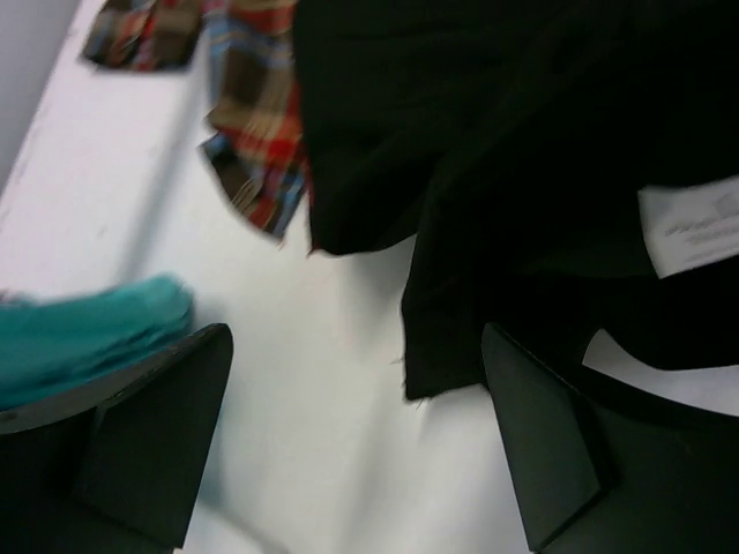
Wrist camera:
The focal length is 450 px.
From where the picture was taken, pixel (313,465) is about 30.8 centimeters away.
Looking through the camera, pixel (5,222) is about 46.4 centimeters away.
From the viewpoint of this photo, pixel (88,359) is 21.8 centimeters away.
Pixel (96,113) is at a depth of 44.4 centimeters.
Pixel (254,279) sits 34.8 centimeters from the camera.
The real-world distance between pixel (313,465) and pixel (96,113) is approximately 40.0 centimeters.
